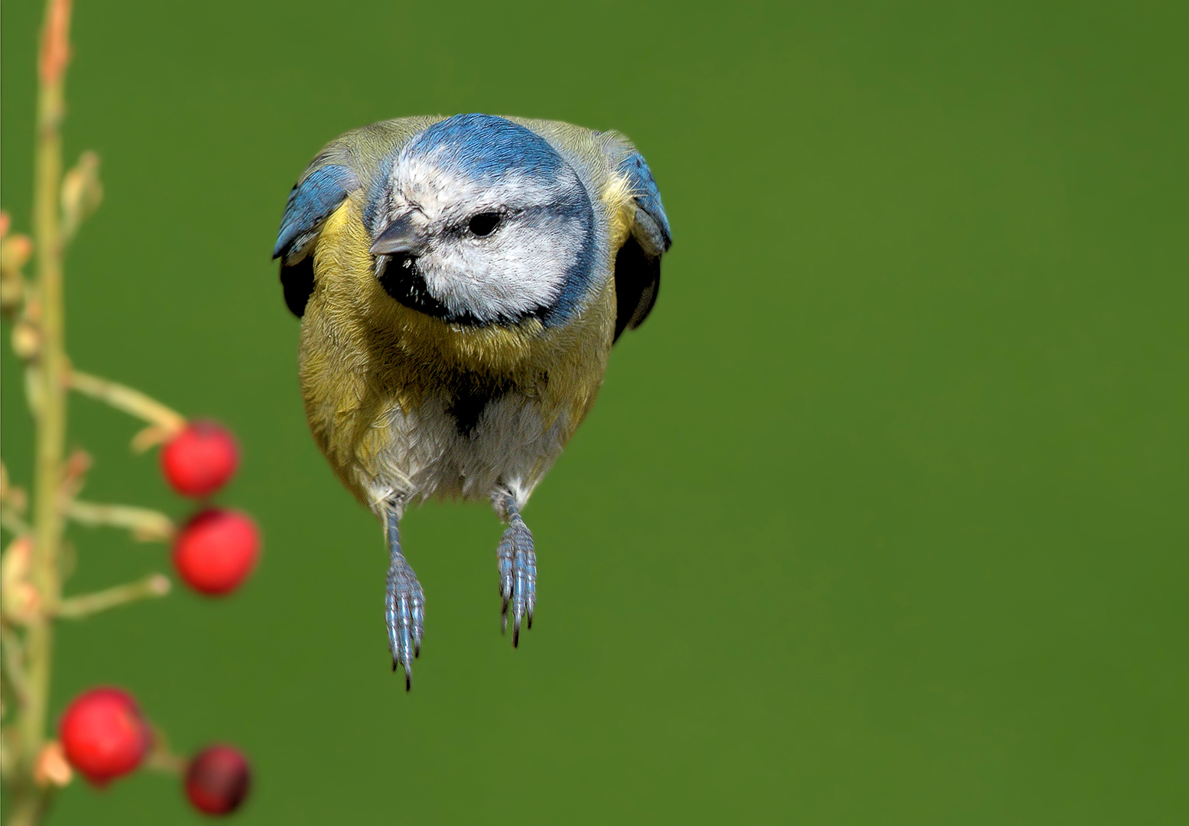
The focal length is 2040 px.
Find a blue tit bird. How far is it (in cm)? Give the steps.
Location: (464, 314)
Opposite edges: (392, 665), (507, 119)
Size in pixels = sqrt((507 - 392)^2 + (665 - 119)^2) = 558 px
Actual size: about 6.1 cm
Distance = focal length * actual size / size in pixels = 2040 * 6.1 / 558 = 22.3 cm
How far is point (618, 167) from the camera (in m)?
0.243
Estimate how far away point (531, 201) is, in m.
0.203
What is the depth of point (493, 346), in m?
0.214
